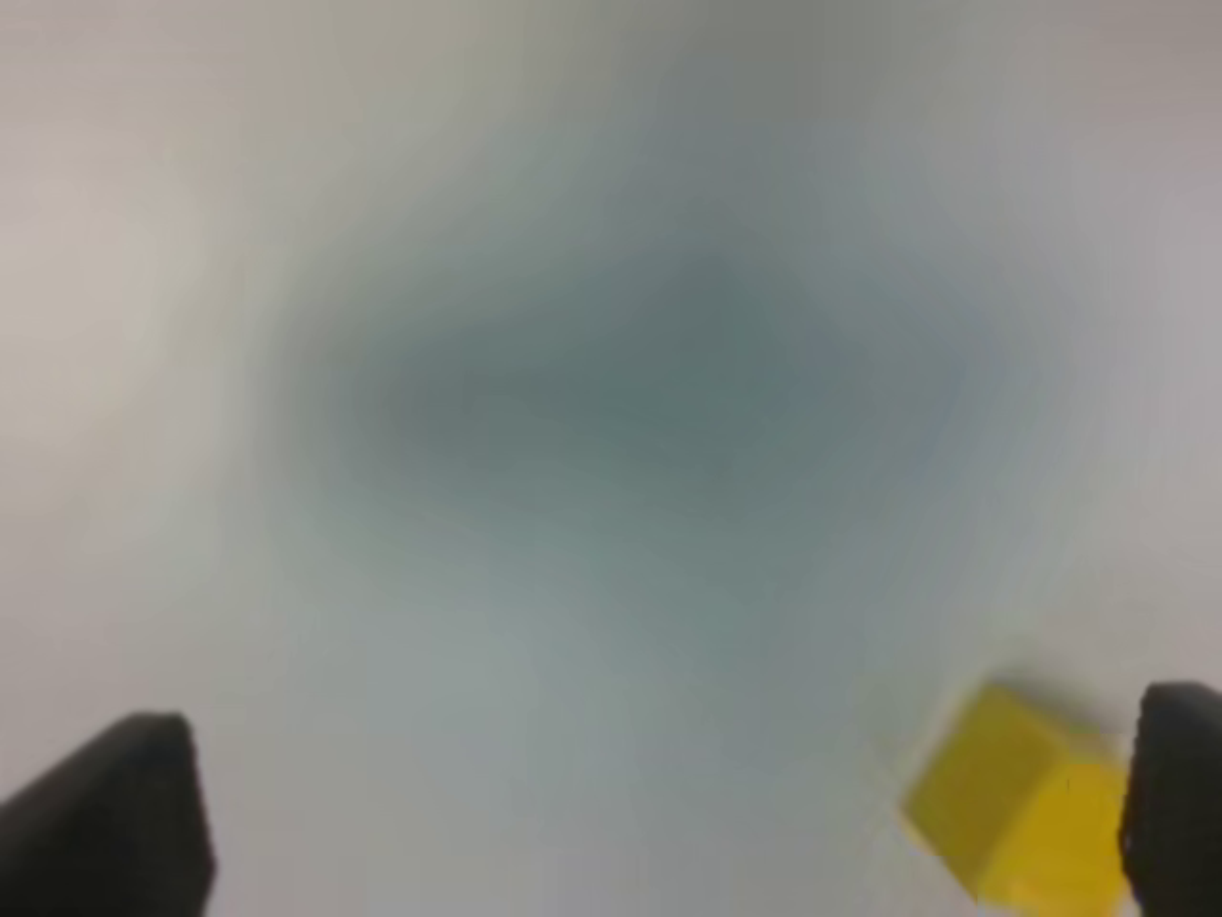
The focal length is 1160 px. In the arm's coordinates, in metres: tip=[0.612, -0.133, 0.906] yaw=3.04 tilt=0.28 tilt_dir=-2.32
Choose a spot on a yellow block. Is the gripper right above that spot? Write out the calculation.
Yellow block: at (1011, 793)
Where the gripper would land: (492, 484)
Error right in the image ≈ 0.124 m
Error up in the image ≈ -0.077 m
Image right, in the arm's axes = (cos(yaw), sin(yaw)) = (cos(3.04), sin(3.04)) = (-0.995, 0.101)
Image up, in the arm's axes = (-sin(yaw), cos(yaw)) = (-0.101, -0.995)
Move = error right * image right + error up * image up = 0.124 * (-0.995, 0.101) + (-0.077) * (-0.101, -0.995) = (-0.116, 0.089) m
Goal = tip + move = (0.612, -0.133) + (-0.116, 0.089) = (0.496, -0.044) m
Distance to move = sqrt((-0.116)^2 + 0.089^2) = 0.146 m
Lined up (within 0.02 m)? 0.146 >= 0.02, so no
